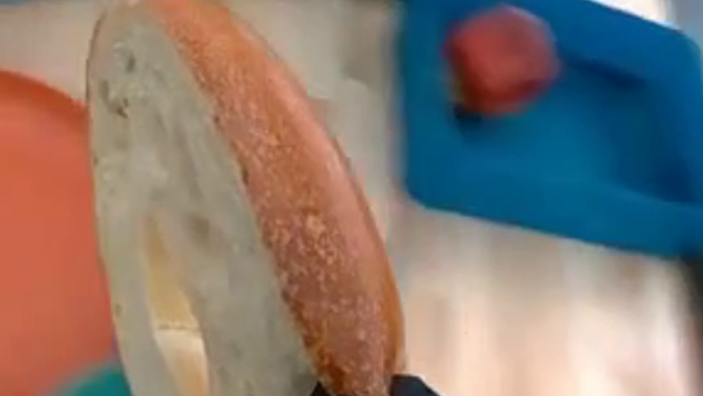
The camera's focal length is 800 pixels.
camera distance: the spot at (635,382) less than the spot at (677,146)? Return a boolean.
Answer: True
Are the camera and the red apple at (502,50) more than 26 centimeters apart? Return a boolean.
Answer: True
In the actual world, the spot at (701,1) is how far from the red apple at (502,50)?
Answer: Approx. 255.5 centimeters.
Tell which is farther away: the spot at (510,28) or the spot at (647,97).
Answer: The spot at (647,97).
